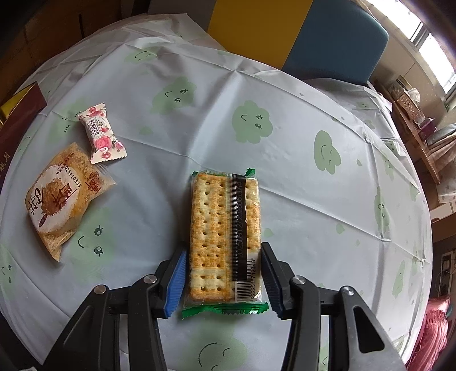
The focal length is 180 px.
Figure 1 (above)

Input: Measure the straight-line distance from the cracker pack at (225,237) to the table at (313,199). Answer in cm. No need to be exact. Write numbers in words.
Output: Ten centimetres.
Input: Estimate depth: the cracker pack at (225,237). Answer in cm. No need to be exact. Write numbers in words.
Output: Eleven centimetres.
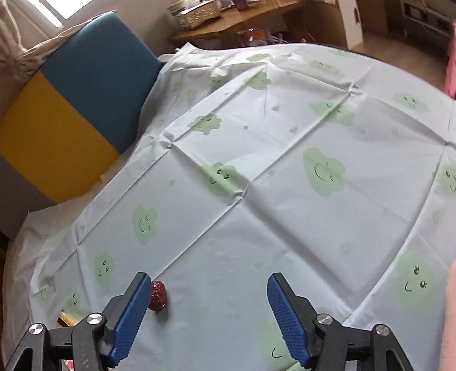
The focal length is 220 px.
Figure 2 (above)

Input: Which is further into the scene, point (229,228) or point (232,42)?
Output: Point (232,42).
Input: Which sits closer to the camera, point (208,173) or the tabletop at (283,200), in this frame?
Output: The tabletop at (283,200).
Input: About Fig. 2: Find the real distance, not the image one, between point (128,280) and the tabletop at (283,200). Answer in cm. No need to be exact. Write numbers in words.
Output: Twenty-one centimetres.
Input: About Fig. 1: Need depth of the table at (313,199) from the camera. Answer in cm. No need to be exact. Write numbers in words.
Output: Sixteen centimetres.
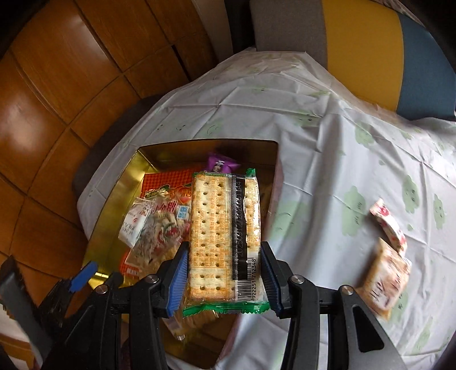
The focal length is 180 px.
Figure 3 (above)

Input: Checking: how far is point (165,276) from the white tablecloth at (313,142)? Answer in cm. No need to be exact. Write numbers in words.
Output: Twenty-eight centimetres.
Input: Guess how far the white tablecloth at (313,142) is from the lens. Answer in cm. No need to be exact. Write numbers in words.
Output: Twenty-five centimetres.
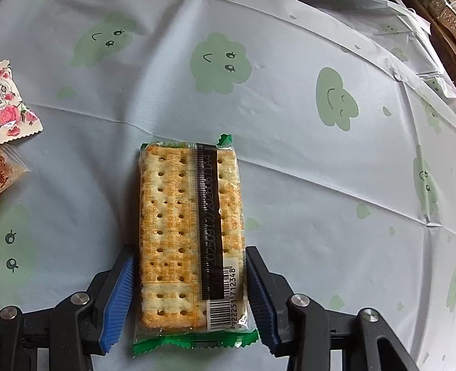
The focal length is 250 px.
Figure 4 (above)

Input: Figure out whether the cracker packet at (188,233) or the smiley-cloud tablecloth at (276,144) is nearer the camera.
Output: The cracker packet.
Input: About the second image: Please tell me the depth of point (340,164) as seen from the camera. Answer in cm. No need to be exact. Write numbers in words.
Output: Twenty-two centimetres.
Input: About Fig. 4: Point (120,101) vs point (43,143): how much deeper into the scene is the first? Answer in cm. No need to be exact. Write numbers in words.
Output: Two centimetres.
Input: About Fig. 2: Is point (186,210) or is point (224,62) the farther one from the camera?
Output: Point (224,62).
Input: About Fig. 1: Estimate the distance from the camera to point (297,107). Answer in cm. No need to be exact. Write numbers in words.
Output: Twenty centimetres.
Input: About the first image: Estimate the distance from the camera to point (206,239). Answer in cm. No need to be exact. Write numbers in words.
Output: Eleven centimetres.
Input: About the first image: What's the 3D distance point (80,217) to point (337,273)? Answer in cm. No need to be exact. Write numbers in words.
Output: Twenty-three centimetres.
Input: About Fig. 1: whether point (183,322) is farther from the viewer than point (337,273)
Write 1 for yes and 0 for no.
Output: 0
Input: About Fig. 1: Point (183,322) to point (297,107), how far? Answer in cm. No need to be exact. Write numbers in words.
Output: Twenty-seven centimetres.
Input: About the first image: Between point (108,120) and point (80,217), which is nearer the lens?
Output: Point (80,217).
